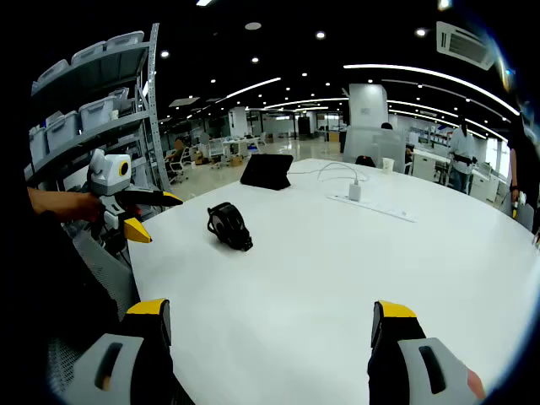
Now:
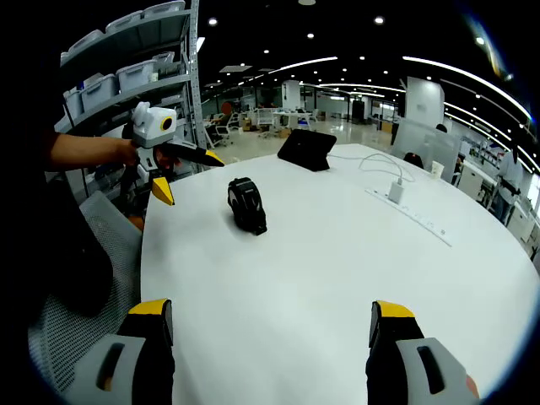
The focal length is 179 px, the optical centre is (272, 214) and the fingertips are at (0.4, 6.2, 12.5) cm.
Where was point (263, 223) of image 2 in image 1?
[248, 239]
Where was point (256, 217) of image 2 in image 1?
[241, 235]
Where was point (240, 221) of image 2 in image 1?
[227, 241]
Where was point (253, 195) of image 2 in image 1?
[237, 215]
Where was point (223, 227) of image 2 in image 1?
[210, 250]
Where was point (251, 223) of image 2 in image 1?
[237, 241]
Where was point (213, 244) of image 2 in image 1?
[207, 266]
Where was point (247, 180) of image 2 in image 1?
[227, 204]
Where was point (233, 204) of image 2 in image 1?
[217, 228]
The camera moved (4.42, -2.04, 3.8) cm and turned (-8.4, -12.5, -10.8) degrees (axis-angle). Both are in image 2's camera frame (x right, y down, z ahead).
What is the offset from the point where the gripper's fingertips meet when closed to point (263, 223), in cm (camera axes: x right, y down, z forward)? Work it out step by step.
In image 1: (248, 239)
Lens distortion: small
With the camera's turn undone = (248, 239) rotated by (8.4, 12.5, 10.8) degrees = (285, 211)
Parallax in x = 285 - 263 = 22 px
Pixels from centre = 285 - 272 = 13 px
Depth = (focal length * move right - pixels from centre * move ahead) / parallax = (179 * 4.42 - 13 * 3.8) / 22 = (791.18 - 49.4) / 22 = 741.78 / 22 = 33.7 cm
Right of the camera = (x - centre x) * depth / focal length = (263 - 272) * 33.7 / 179 = -1.7 cm
Down from the camera = (y - centre y) * depth / focal length = (223 - 214) * 33.7 / 179 = 1.7 cm
Offset = (right, down, depth) - fingertips = (-1.7, 1.7, 33.7) - (0.4, 6.2, 12.5) = (-2.1, -4.5, 21.2) cm
Between the fingers? no
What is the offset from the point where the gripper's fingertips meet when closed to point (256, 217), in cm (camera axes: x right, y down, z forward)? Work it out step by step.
In image 1: (241, 235)
Lens distortion: small
With the camera's turn undone = (241, 235) rotated by (8.4, 12.5, 10.8) degrees = (279, 206)
Parallax in x = 279 - 256 = 23 px
Pixels from centre = 279 - 272 = 7 px
Depth = (focal length * move right - pixels from centre * move ahead) / parallax = (179 * 4.42 - 7 * 3.8) / 23 = (791.18 - 26.6) / 23 = 764.58 / 23 = 33.2 cm
Right of the camera ≈ -2.8 cm
Down from the camera ≈ 0.6 cm
Offset = (right, down, depth) - fingertips = (-2.8, 0.6, 33.2) - (0.4, 6.2, 12.5) = (-3.2, -5.6, 20.7) cm
Between the fingers? no
